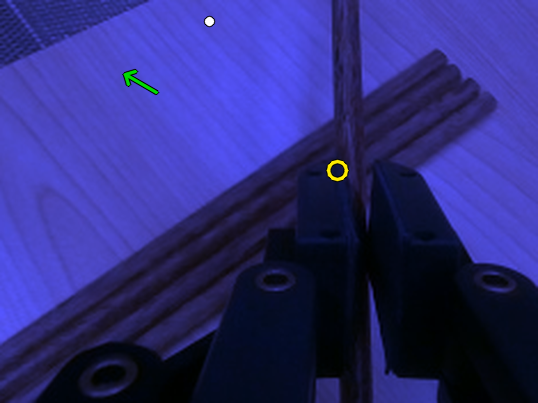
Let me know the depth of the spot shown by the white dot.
177 mm
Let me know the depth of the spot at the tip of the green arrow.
166 mm
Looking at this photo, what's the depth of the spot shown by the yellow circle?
100 mm
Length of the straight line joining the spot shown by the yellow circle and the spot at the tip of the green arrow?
96 mm
